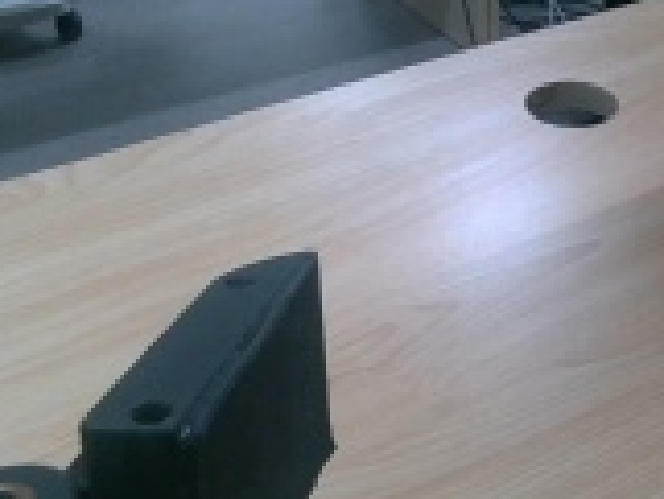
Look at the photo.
- Report the depth value at the spot at 208,352. Tell me briefly.
- Estimated at 8.2 centimeters.
- Along the viewing direction, how far away is the spot at 410,228? Tell me briefly.
- 38.6 centimeters or so.
- Tell me how far into the scene the spot at 241,307 sits, measured from the camera. Tell me briefly.
- The camera is 9.0 centimeters from the spot at 241,307.
- If you stretched a string from the spot at 35,26 straight to the spot at 426,138, how long would it be? Tell me briefly.
- Looks like 174.5 centimeters.
- In three-dimensional space, how far apart are the spot at 410,228 and the spot at 241,307? Tell me briefly.
- Around 30.0 centimeters.
- Estimate how far from the lens the spot at 426,138 is. Tell me briefly.
- Looks like 44.4 centimeters.
- what depth is the spot at 600,393 at
Tell me briefly.
- The spot at 600,393 sits about 30.0 centimeters away.
